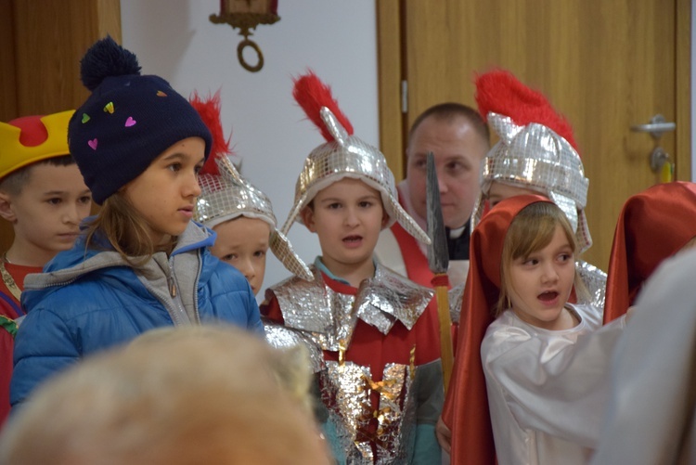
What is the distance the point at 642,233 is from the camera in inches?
161

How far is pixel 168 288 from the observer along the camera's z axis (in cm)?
343

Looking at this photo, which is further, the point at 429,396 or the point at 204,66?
the point at 204,66

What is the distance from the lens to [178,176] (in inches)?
138

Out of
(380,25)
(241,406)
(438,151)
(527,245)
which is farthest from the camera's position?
(380,25)

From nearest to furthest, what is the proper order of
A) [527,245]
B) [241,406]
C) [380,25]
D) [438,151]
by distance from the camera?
[241,406], [527,245], [438,151], [380,25]

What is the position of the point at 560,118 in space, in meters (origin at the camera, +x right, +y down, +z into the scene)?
(0.60, -0.32, 5.45)

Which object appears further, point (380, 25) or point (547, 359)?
point (380, 25)

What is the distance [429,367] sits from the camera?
454cm

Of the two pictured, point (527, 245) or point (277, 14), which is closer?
point (527, 245)

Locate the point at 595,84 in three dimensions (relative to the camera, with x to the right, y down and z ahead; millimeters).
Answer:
(1063, -634, 8305)

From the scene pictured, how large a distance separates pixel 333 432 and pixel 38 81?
1895 mm

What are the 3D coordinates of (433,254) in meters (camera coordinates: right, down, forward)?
(0.21, 0.06, 4.84)

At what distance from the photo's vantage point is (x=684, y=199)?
396 cm

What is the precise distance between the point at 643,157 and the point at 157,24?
2.89m

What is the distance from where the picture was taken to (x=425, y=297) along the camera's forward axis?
467 centimetres

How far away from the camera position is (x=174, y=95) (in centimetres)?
357

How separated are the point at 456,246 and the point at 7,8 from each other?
1.59 meters

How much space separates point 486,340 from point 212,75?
295 centimetres

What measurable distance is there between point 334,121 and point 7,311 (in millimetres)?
1089

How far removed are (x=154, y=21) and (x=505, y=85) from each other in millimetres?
1618

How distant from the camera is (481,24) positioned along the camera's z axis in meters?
7.77

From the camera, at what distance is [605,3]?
833cm
